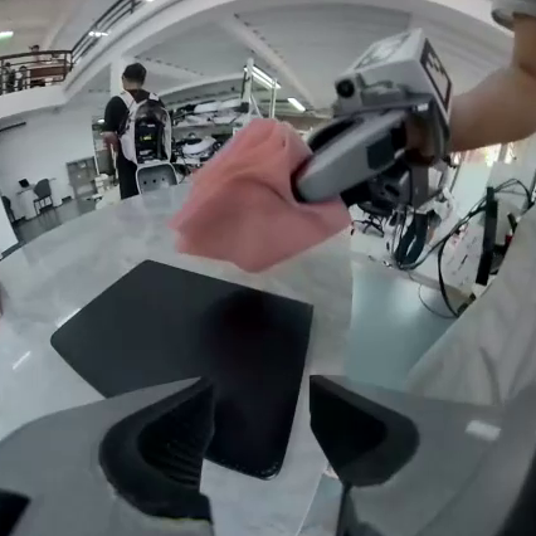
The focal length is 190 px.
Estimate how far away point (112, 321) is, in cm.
15.9
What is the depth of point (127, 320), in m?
0.164
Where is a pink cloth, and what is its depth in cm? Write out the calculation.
Pixel: (242, 217)
Opposite edges: (216, 155), (281, 260)
Span in pixels = √((281 − 216)² + (260 − 155)²) = 123 px
Actual span ≈ 8.3 cm
Distance = focal length × actual span ÷ span in pixels = 190 × 8.3 ÷ 123 = 12.8 cm
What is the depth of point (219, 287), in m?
0.214
